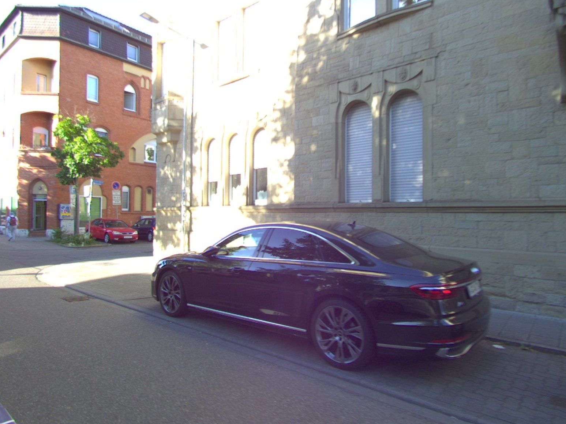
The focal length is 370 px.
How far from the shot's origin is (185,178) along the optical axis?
452 inches

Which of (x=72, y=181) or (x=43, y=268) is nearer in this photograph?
(x=43, y=268)

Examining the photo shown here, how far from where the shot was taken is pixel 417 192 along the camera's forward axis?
7.06 m

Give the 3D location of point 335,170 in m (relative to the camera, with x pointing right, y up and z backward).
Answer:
(1.12, 0.88, -7.93)

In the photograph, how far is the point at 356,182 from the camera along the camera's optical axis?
7868 millimetres

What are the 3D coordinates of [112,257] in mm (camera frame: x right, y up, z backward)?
(-6974, -1805, -14661)

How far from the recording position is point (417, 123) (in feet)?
23.3

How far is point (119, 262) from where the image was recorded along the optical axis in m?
12.3

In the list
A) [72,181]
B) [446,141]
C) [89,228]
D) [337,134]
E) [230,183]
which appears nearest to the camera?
[446,141]

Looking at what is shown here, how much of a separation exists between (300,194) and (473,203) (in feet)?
11.8

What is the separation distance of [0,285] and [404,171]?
930 centimetres

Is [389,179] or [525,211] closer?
[525,211]

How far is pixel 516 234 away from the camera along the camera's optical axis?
5869 millimetres

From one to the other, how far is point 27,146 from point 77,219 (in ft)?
26.3

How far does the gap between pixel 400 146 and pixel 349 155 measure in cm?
109

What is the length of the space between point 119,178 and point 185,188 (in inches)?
718

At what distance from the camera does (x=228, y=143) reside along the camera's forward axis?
1079cm

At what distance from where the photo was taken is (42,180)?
929 inches

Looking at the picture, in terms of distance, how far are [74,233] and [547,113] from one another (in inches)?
861

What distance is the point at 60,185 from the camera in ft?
66.1

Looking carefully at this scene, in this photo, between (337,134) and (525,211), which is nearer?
(525,211)

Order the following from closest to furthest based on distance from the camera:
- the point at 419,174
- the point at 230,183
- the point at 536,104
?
the point at 536,104 < the point at 419,174 < the point at 230,183

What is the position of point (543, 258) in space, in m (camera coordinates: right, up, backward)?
(3.86, -0.68, -5.61)
